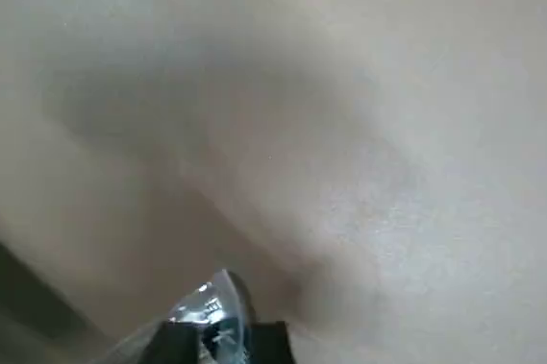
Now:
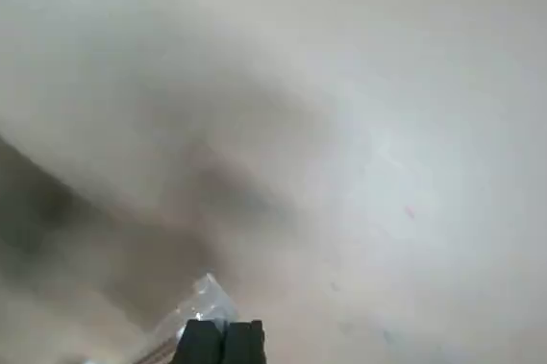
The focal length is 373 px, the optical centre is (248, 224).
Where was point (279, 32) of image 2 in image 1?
[485, 129]
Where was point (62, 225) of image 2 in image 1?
[60, 363]
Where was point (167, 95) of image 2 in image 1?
[271, 199]
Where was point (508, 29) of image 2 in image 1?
out of view
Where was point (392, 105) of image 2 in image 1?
out of view
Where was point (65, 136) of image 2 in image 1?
[86, 235]
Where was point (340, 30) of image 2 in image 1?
out of view
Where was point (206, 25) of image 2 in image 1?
[362, 97]
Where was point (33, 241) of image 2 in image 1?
out of view
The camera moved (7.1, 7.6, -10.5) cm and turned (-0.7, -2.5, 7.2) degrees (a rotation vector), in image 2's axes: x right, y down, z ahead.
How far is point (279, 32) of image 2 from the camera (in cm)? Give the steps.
Match in image 1: (485, 129)
Lens distortion: small
Without the rotation = (485, 129) rotated by (0.7, 2.5, -7.2) degrees = (495, 90)
Shift in x = 495 − 279 = 216 px
Pixels from centre = 495 − 248 = 247 px
Depth = (focal length × move right − pixels from centre × move ahead) ÷ shift = (373 × 7.1 − 247 × (-10.5)) ÷ 216 = (2648.3 − (-2593.5)) ÷ 216 = 5241.8 ÷ 216 = 24.3 cm
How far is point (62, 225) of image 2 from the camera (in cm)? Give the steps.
Match in image 1: (60, 363)
Lens distortion: small
Without the rotation = (60, 363) rotated by (0.7, 2.5, -7.2) degrees = (99, 376)
Shift in y = 376 − 225 = 151 px
Pixels from centre = 376 − 224 = 152 px
Depth = (focal length × move down − pixels from centre × move ahead) ÷ shift = (373 × 7.6 − 152 × (-10.5)) ÷ 151 = (2834.8 − (-1596)) ÷ 151 = 4430.8 ÷ 151 = 29.3 cm
